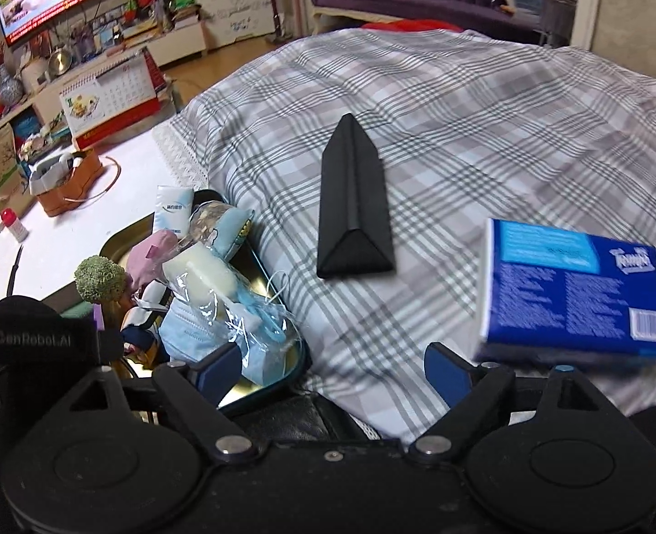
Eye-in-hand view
Q1. Compute the norm of the vector from the gold metal tray at [119, 242] to point [285, 20]. Report lengths in cm.
A1. 246.4cm

Q2. Hey, which is nearer the camera, the blue face mask at [190, 328] or the tissue pack at [172, 210]?
A2. the blue face mask

Q3. So how far away from us is point [257, 369] in this picture? Report lengths in cm.
A3. 29.2cm

Q4. What's the camera's distance to the blue tissue box at [574, 287]? Report lengths in cm.
A4. 18.2cm

Q5. How far do you reckon the plaid cover at [464, 114] is from the tissue pack at [172, 210]? Report lengths in cm.
A5. 43.6cm

Q6. Next: the gold metal tray at [119, 242] or the green fuzzy ball at [100, 278], which is closer to the camera?
A6. the green fuzzy ball

Q7. Looking at this photo, what's the depth of the plaid cover at [464, 114]? Report lengths in cm.
A7. 44.3cm

